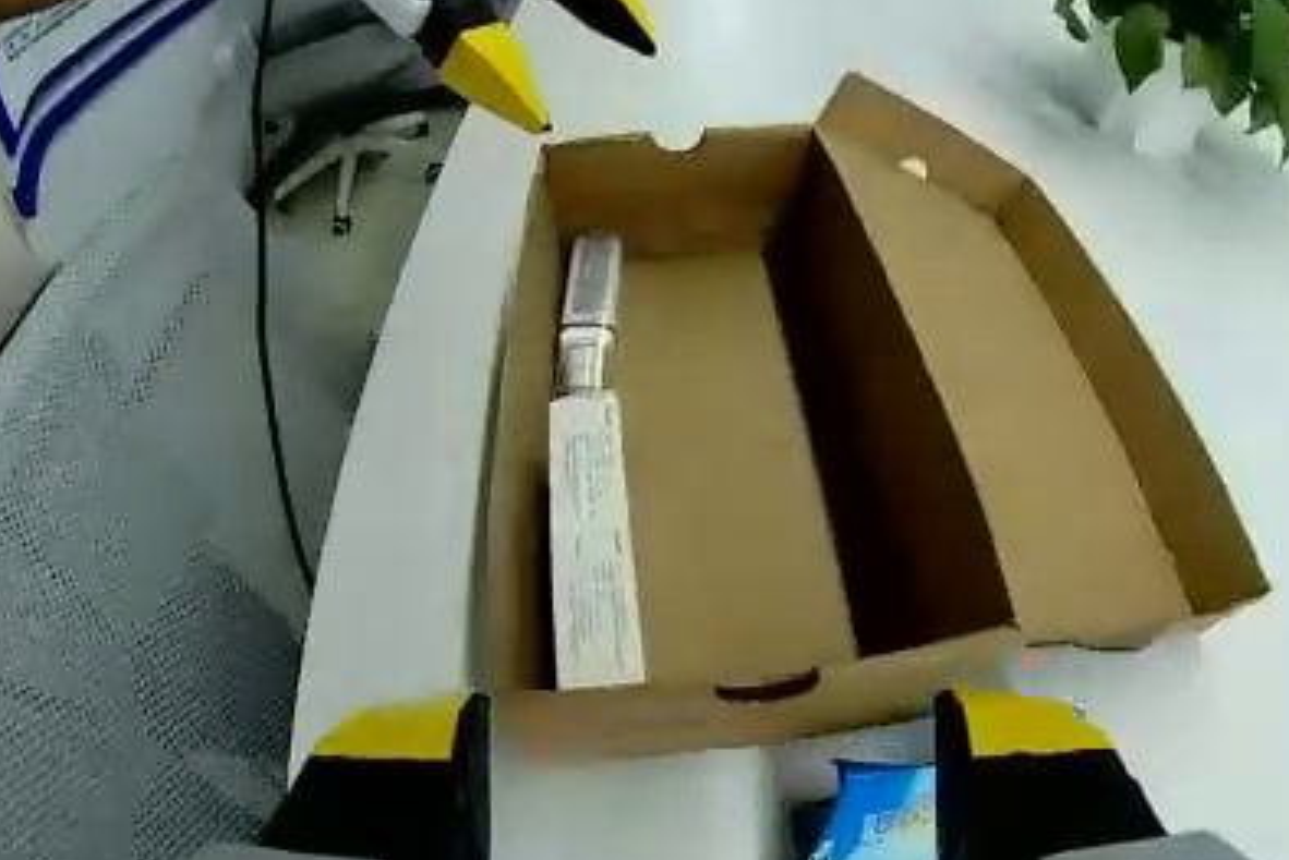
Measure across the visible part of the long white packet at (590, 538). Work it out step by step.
Physical span ≈ 2.7 cm
Endpoints: (551, 541), (629, 537)
Span in pixels = √((629 − 551)² + (541 − 537)²) = 78 px
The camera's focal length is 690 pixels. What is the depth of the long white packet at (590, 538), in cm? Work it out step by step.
Distance from the camera = focal length × physical span ÷ span in pixels = 690 × 2.7 ÷ 78 = 23.9 cm
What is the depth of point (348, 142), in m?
1.878
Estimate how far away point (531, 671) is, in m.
0.213
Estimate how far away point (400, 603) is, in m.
0.275
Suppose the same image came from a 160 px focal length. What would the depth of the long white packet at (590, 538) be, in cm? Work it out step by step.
Distance from the camera = focal length × physical span ÷ span in pixels = 160 × 2.7 ÷ 78 = 5.5 cm
